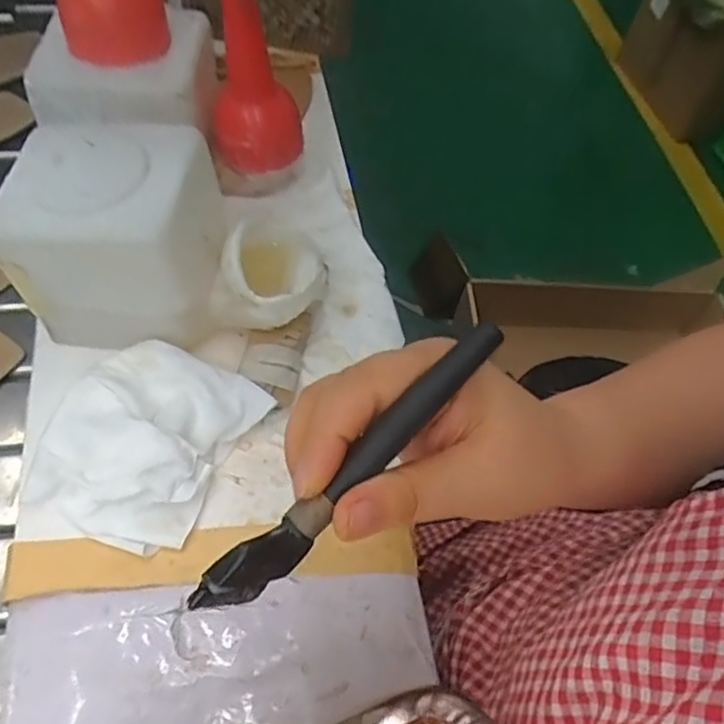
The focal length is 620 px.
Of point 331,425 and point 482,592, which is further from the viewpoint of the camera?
point 482,592

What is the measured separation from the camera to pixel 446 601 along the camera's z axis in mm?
442

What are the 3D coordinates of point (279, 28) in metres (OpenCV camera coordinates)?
(-0.080, -0.320, 0.608)

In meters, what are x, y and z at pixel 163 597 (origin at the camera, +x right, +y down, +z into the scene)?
(-0.117, 0.139, 0.355)

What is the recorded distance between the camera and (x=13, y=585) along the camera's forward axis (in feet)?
1.162

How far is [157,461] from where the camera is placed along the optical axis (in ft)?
1.208

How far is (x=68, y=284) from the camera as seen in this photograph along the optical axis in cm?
38.1

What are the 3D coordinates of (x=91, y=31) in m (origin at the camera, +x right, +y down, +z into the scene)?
(-0.184, -0.224, 0.425)

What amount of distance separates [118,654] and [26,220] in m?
0.255

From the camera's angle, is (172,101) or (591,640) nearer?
(591,640)

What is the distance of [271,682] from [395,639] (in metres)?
0.077

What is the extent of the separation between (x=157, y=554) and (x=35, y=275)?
18.7 cm

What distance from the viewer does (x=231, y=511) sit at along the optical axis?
0.388m

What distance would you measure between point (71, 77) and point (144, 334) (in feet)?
0.603

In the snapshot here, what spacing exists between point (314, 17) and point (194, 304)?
351 mm

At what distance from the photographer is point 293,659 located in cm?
35.0

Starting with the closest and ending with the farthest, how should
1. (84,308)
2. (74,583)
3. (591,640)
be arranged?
(591,640)
(74,583)
(84,308)

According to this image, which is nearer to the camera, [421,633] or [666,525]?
[666,525]

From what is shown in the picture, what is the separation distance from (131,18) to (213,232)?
155 mm

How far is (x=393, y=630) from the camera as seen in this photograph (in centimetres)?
36.9

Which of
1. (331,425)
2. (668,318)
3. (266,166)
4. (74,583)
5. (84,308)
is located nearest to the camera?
(331,425)

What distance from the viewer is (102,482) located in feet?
1.204

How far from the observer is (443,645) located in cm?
40.0
